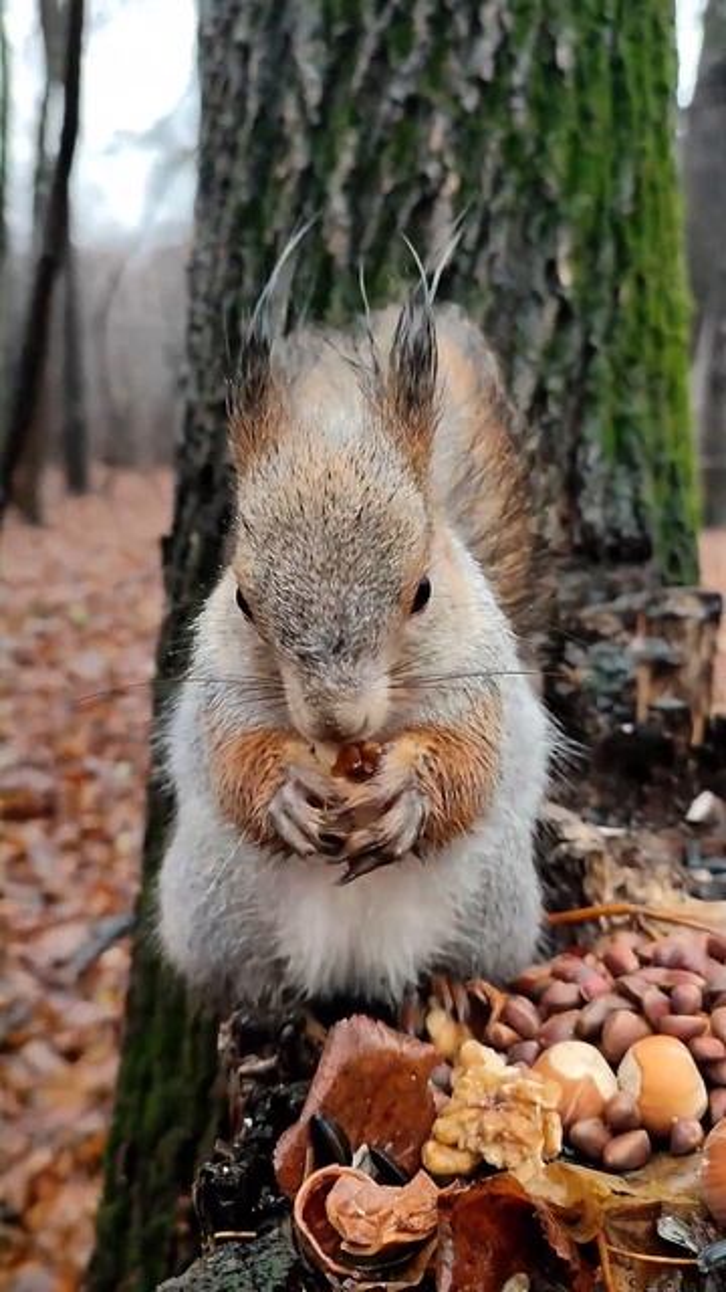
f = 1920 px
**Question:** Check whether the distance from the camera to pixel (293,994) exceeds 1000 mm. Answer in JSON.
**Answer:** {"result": false}

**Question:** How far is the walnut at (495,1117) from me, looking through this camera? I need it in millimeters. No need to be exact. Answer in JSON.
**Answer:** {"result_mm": 407}

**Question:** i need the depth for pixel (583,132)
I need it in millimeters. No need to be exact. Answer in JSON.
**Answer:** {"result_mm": 595}

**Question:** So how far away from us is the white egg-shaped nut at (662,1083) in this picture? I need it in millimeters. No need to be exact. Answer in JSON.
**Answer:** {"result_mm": 418}

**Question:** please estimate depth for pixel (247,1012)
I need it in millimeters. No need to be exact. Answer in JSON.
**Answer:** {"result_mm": 512}

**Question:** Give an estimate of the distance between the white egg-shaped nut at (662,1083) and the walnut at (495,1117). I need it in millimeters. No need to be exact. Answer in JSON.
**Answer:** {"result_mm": 39}

